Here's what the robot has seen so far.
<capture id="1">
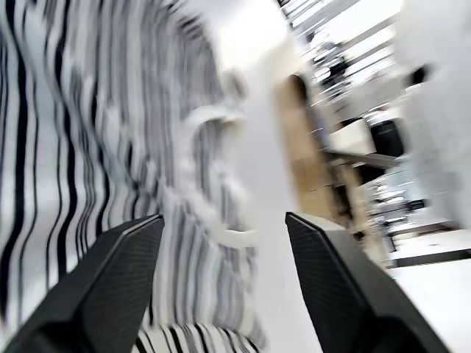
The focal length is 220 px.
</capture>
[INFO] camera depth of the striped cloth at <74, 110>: 127 millimetres
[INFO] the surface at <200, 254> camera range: 178 millimetres
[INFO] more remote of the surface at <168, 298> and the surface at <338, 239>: the surface at <168, 298>
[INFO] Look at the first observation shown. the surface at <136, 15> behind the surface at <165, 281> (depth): 42 millimetres
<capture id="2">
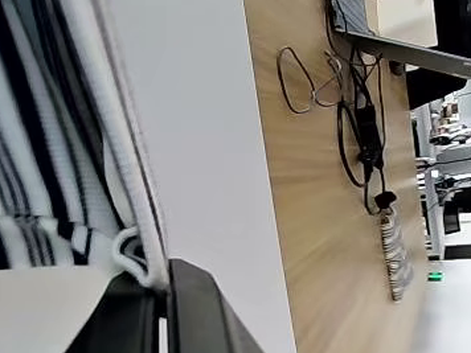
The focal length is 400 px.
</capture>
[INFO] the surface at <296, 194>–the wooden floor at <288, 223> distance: 41 millimetres
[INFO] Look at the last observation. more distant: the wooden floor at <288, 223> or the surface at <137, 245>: the wooden floor at <288, 223>
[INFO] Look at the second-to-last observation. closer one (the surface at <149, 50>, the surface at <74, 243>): the surface at <74, 243>
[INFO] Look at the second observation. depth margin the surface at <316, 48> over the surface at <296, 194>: 137 millimetres
